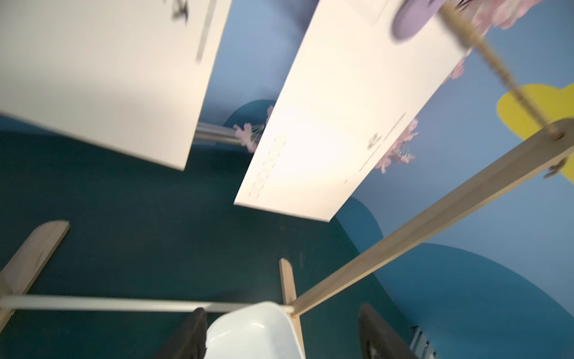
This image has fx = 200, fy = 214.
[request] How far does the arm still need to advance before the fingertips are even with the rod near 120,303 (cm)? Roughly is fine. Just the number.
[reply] 12
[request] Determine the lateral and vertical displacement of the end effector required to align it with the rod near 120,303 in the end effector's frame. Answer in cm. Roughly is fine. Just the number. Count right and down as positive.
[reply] [-22, 16]
